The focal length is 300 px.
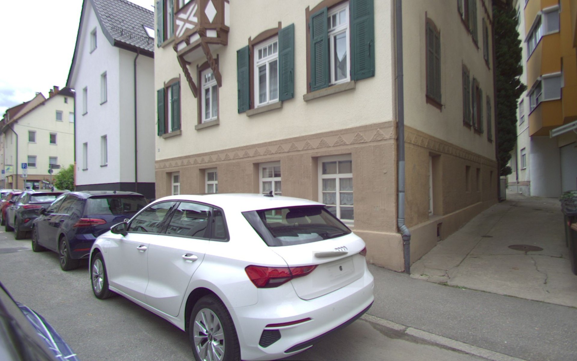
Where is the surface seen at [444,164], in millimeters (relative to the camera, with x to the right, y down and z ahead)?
(3927, -364, 7347)

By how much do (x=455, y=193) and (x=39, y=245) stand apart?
10533 mm

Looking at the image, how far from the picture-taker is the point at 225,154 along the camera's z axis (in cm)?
831

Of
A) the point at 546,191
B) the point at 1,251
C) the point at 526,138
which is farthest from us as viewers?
the point at 526,138

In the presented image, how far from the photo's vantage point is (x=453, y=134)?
8128 mm

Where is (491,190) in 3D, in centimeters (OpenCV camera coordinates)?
(865, 44, 1249)

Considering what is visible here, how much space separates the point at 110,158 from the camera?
13935 millimetres

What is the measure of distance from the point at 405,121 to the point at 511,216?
23.8 ft

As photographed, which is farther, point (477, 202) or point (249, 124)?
point (477, 202)

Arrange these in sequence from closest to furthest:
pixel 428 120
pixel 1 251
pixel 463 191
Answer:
pixel 428 120 < pixel 1 251 < pixel 463 191

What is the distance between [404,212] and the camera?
16.8 feet

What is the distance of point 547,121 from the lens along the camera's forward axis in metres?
14.1

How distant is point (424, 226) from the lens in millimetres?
5989

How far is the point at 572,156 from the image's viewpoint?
15.1 metres

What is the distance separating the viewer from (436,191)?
7.12 meters

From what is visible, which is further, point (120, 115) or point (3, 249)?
point (120, 115)

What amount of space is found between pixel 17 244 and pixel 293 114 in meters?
8.19

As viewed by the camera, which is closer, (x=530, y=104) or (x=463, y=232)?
(x=463, y=232)

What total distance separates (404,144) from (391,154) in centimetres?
26

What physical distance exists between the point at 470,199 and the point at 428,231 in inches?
175

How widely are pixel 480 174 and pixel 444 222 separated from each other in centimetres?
534

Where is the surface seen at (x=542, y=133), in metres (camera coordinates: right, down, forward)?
(14.33, -2.49, 16.60)

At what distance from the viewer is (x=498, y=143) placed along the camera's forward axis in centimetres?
1399
